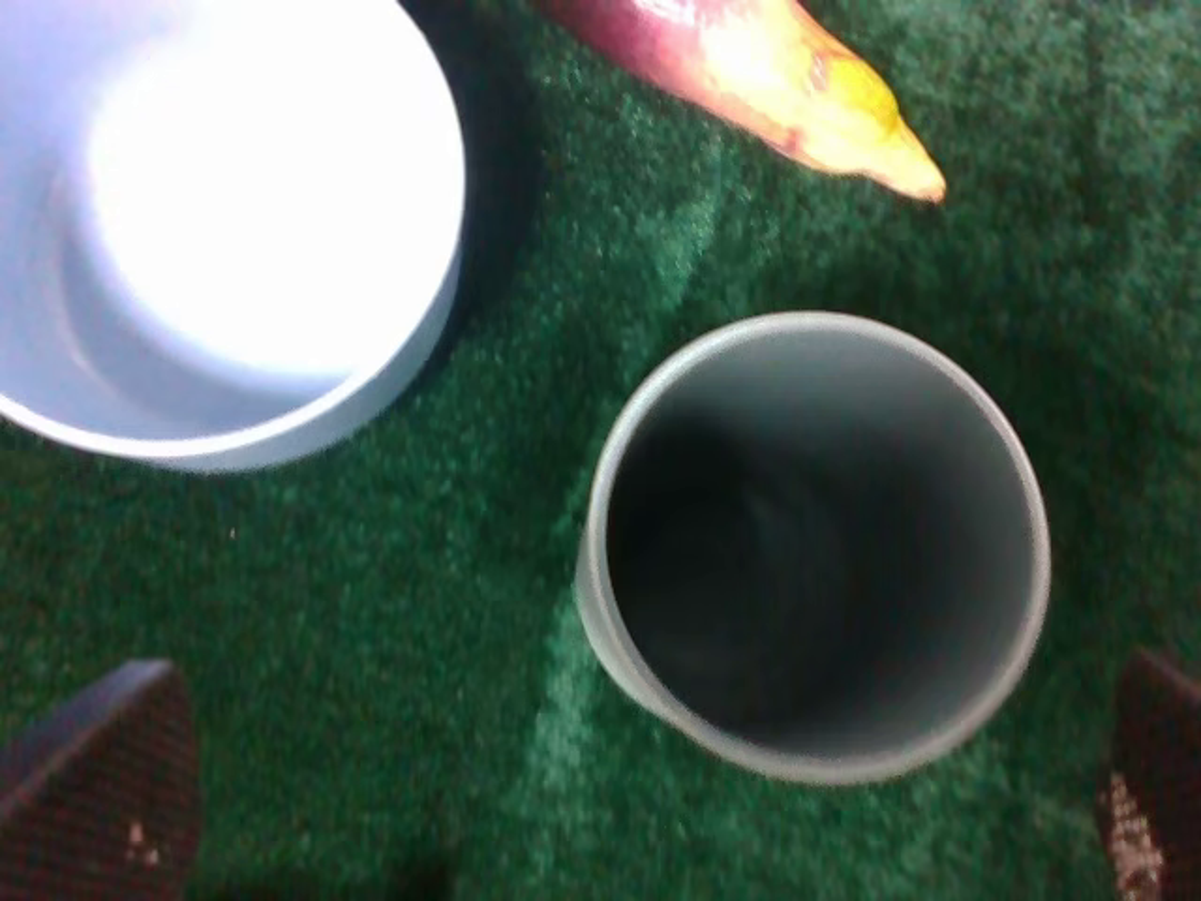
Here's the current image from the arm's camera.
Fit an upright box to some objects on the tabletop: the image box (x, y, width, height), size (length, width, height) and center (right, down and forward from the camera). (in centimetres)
1. gray cup: [576, 312, 475, 473], [6.8, 6.6, 10.2], [2.8, 2.1, 21.8] cm

